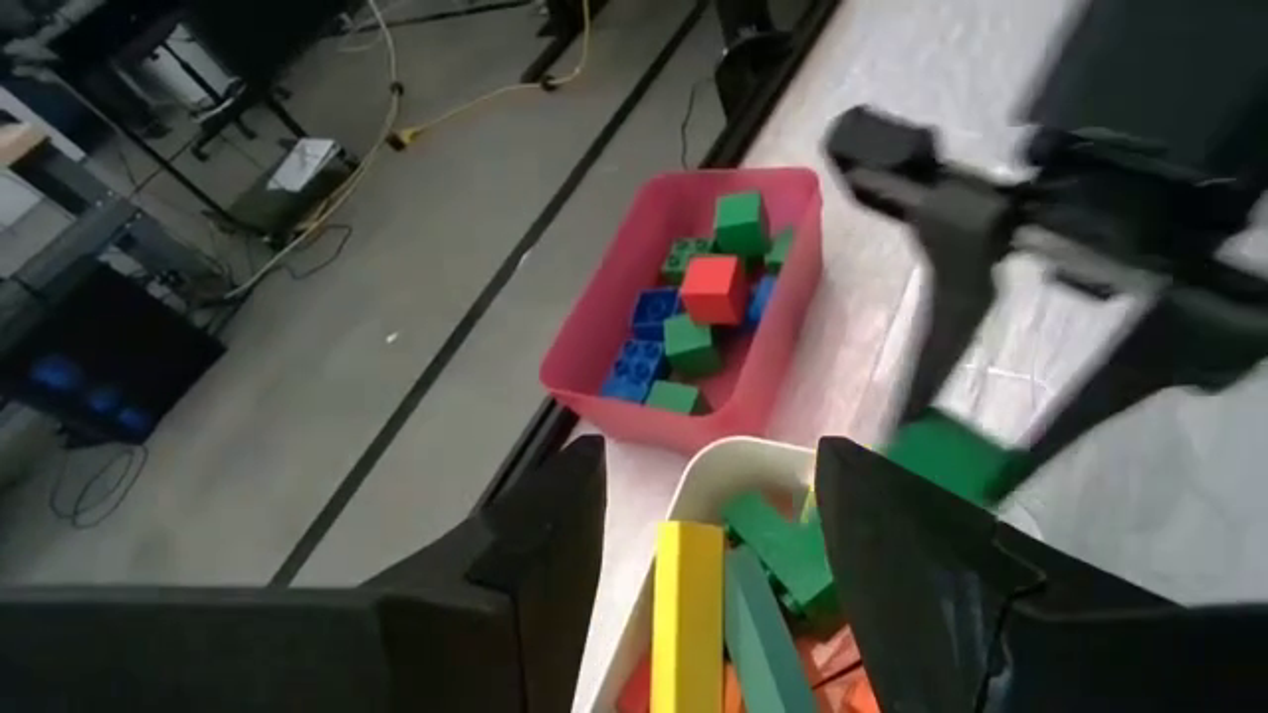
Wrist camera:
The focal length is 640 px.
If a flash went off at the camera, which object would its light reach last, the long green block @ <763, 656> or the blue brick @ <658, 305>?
The blue brick.
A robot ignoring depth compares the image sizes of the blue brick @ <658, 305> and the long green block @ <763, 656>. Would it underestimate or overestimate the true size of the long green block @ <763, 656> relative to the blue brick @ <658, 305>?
Overestimate.
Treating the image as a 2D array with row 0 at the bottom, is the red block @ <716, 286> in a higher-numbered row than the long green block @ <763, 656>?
Yes.
